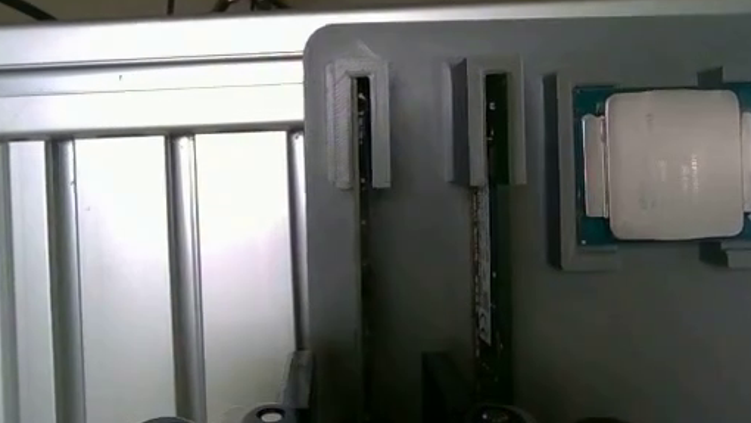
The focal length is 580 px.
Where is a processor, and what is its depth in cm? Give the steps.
Pixel: (673, 164)
Opposite edges: (667, 87), (670, 240)
Apparent size = sqrt((670 - 667)**2 + (240 - 87)**2) = 153 px
True size ~ 4.3 cm
Distance = focal length * true size / apparent size = 580 * 4.3 / 153 = 16.3 cm
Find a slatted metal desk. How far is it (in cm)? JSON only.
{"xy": [77, 279], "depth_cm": 19.0}
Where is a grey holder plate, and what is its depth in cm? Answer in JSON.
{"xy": [679, 382], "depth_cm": 17.5}
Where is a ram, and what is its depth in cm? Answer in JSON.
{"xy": [486, 279], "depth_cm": 16.7}
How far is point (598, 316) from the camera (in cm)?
17.5
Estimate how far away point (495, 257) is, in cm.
16.4
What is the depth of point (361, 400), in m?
0.169
